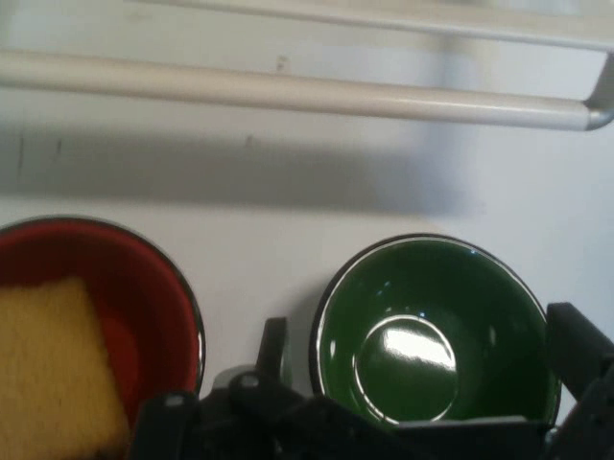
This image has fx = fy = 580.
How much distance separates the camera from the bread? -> ~32.5 cm
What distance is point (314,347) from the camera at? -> ~33.8 cm
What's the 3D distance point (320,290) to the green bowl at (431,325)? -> ~8.0 cm
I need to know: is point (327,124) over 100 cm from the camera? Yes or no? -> no
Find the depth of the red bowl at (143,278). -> ~33.8 cm
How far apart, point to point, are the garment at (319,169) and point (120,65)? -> not visible
